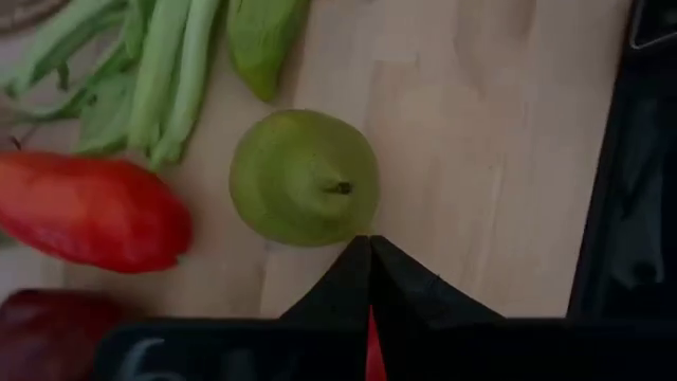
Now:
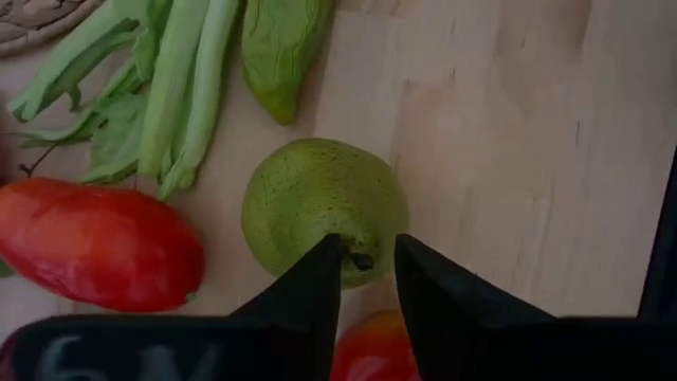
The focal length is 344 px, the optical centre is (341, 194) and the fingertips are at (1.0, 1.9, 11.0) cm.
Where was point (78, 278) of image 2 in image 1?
[75, 241]
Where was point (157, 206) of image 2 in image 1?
[147, 177]
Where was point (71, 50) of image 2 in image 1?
[62, 27]
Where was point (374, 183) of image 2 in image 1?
[351, 147]
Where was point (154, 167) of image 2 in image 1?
[144, 140]
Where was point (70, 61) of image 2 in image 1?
[60, 38]
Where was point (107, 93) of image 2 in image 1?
[95, 71]
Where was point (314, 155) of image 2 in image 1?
[297, 120]
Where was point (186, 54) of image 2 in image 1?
[174, 34]
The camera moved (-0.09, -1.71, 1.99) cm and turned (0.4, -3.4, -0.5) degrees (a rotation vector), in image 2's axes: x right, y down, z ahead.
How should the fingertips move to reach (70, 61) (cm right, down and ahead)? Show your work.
In image 1: (60, 38)
Lens distortion: small
Without the rotation = (60, 38) rotated by (-0.4, 3.4, 0.5) degrees = (95, 45)
Disparity in x = 95 - 70 = 25 px
Pixels from centre = 95 - 341 = -246 px
Depth = (focal length * move right - pixels from centre * move ahead) / disparity = (344 * (-0.09) - (-246) * 1.99) / 25 = (-30.96 - (-489.54)) / 25 = 458.58 / 25 = 18.3 cm
Right of the camera ~ -14.6 cm
Down from the camera ~ -7.2 cm
From the fingertips = (right, down, depth) - fingertips = (-14.6, -7.2, 18.3) - (1.0, 1.9, 11.0) = (-15.6, -9.1, 7.3) cm
Between the fingers? no
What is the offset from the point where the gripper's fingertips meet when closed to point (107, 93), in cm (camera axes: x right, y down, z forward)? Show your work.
In image 1: (95, 71)
Lens distortion: small
Without the rotation = (95, 71) rotated by (-0.4, 3.4, 0.5) degrees = (126, 76)
Disparity in x = 126 - 107 = 19 px
Pixels from centre = 126 - 341 = -215 px
Depth = (focal length * move right - pixels from centre * move ahead) / disparity = (344 * (-0.09) - (-215) * 1.99) / 19 = (-30.96 - (-427.85)) / 19 = 396.89 / 19 = 20.9 cm
Right of the camera ~ -14.4 cm
Down from the camera ~ -6.2 cm
From the fingertips = (right, down, depth) - fingertips = (-14.4, -6.2, 20.9) - (1.0, 1.9, 11.0) = (-15.4, -8.1, 9.9) cm
Between the fingers? no
